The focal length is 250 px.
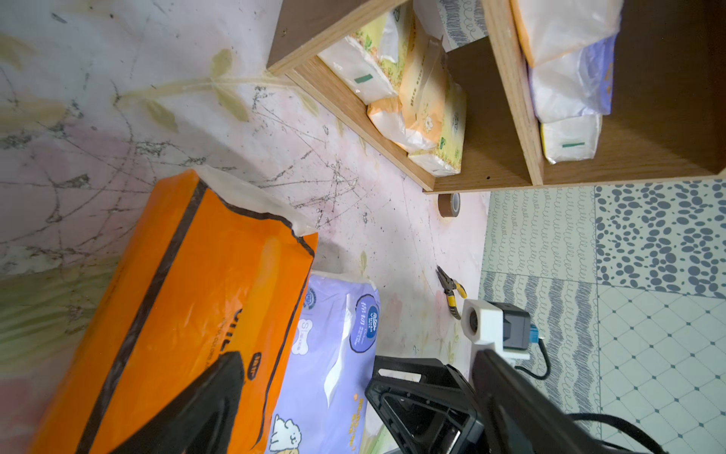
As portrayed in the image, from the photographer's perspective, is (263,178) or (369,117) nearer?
(263,178)

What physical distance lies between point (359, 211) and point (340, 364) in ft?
0.53

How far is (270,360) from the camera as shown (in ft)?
0.47

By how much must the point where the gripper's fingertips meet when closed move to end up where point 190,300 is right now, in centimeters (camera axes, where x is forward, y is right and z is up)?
(1.6, -7.3, 1.8)

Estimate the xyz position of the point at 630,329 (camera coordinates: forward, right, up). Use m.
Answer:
(0.590, 0.633, -0.236)

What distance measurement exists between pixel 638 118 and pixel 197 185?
0.45 m

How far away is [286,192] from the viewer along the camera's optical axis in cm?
23.6

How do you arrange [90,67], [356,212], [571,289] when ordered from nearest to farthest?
[90,67] < [356,212] < [571,289]

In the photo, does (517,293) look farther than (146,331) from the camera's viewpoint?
Yes

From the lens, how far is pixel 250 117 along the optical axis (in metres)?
0.21

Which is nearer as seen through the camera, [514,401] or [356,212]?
[514,401]

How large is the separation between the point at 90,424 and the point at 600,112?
0.38 meters

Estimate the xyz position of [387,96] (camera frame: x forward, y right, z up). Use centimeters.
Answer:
(26.1, 3.0, 12.0)

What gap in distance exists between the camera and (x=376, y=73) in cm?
23.4

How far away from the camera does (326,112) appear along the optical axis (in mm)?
273

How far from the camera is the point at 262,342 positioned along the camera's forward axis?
0.14 m

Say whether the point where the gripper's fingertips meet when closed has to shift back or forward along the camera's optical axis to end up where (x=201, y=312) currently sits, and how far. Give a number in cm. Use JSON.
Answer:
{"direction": "forward", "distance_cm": 1.9}

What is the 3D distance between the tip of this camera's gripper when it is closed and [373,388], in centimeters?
14.5

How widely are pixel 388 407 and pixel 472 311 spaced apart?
0.11 meters

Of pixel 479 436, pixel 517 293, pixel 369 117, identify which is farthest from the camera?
pixel 517 293

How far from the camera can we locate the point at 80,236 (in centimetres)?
13.7

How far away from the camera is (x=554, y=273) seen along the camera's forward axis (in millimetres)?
718

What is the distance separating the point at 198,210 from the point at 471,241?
68.1 centimetres

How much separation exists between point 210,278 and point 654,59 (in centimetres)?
49.6

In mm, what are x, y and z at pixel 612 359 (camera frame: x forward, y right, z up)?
(589, 590, -300)

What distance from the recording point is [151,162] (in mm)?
160

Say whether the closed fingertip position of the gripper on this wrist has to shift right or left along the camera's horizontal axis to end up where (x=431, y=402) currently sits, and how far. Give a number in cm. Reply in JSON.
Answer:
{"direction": "right", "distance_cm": 5.9}
